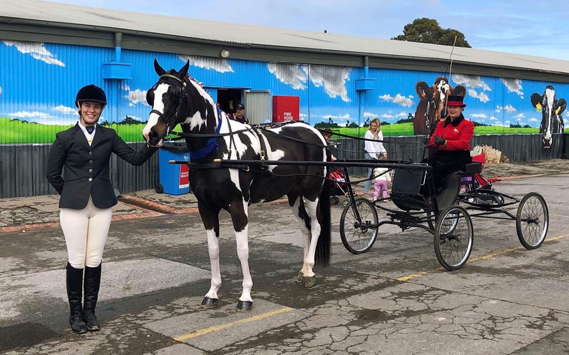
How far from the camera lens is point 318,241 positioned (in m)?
7.64

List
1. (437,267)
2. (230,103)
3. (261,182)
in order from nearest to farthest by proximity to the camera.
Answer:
1. (261,182)
2. (437,267)
3. (230,103)

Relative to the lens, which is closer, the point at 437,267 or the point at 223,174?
the point at 223,174

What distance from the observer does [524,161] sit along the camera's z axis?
26219 millimetres

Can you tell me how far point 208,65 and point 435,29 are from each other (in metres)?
46.5

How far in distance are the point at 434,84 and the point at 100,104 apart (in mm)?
18400

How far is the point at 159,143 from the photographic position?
5.55 meters

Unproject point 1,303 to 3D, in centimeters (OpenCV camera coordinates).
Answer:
(-299, 134, 644)

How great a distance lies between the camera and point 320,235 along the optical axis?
761cm

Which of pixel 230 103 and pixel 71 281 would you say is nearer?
pixel 71 281

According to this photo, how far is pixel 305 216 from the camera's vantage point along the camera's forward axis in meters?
7.56

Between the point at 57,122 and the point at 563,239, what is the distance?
10.6 metres

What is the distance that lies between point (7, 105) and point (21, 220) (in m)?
3.00

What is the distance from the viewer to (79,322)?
219 inches

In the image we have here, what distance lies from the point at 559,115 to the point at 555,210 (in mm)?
17869

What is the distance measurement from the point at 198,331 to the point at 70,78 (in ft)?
32.7

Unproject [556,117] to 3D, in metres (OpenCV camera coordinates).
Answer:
(12.65, -2.79, 28.33)

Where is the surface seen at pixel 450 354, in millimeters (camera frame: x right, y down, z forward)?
(1336, 1427, 4918)

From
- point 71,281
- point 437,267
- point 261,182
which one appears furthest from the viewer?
point 437,267

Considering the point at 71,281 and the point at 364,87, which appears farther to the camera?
the point at 364,87

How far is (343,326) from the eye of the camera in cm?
564

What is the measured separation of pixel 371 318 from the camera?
5.89 metres

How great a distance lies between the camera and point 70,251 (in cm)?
554
